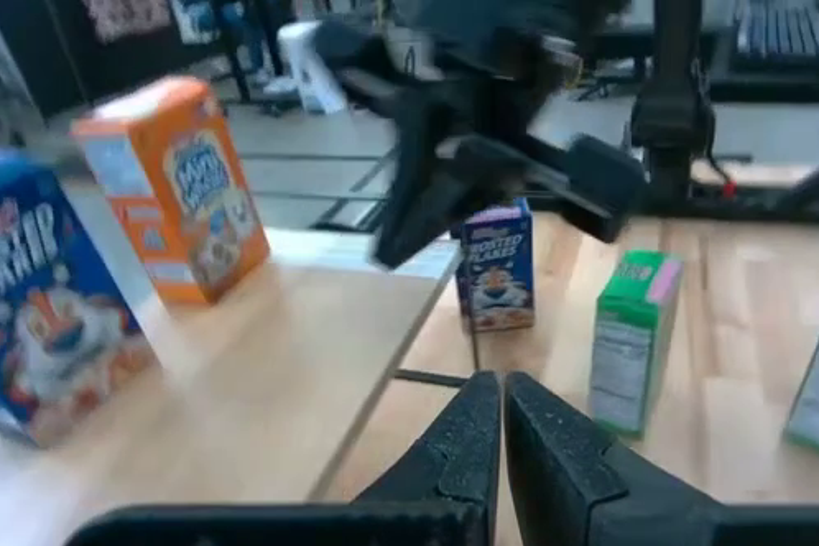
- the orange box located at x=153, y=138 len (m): 0.127
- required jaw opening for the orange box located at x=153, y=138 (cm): 8.0
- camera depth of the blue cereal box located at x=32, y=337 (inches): 9.5
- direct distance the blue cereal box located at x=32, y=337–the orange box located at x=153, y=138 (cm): 12.1
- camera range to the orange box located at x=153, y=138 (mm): 292
